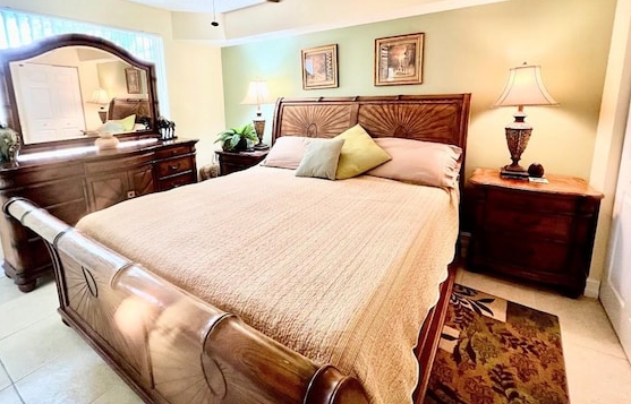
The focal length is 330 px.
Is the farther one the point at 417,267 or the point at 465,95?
the point at 465,95

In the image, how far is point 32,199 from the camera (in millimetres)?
2483

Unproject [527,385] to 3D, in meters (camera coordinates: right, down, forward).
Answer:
(1.06, 0.92, 1.76)

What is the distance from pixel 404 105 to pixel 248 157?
1700 mm

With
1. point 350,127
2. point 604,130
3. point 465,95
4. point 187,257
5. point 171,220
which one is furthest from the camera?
point 350,127

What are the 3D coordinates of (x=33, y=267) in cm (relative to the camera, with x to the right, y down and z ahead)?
(-221, 51, 256)

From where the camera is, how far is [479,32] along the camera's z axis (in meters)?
2.74

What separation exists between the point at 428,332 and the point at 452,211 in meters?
0.94

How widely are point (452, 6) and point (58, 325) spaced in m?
3.76

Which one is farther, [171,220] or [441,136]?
[441,136]

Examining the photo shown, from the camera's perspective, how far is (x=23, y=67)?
2.66 meters

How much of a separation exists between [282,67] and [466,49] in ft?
6.44

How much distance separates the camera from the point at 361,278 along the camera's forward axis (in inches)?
49.0

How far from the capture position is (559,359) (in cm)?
194

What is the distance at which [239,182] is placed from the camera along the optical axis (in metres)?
2.66

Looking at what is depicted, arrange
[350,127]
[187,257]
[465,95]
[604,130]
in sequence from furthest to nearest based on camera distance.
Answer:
[350,127] > [465,95] > [604,130] > [187,257]

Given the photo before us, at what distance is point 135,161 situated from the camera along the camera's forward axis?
3.11 m

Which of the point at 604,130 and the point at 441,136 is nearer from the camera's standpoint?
the point at 604,130

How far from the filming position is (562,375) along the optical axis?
1.83 meters

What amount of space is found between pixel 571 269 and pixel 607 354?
0.62 m

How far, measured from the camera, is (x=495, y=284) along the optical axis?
2.71 m

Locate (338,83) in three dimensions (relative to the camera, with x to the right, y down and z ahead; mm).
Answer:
(235, -1261, 3504)

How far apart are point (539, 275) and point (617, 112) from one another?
3.97 feet
